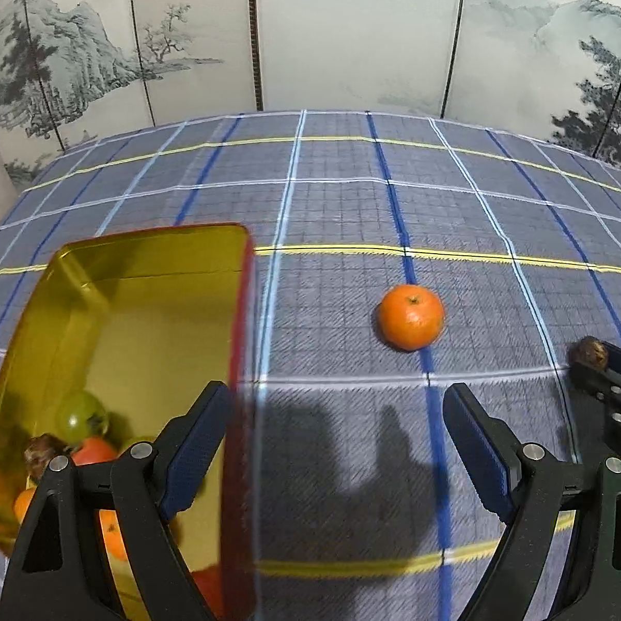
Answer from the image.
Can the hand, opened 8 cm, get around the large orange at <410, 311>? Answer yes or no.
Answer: yes
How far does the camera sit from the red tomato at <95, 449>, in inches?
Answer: 4.5 in
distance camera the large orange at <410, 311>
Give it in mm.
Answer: 181 mm
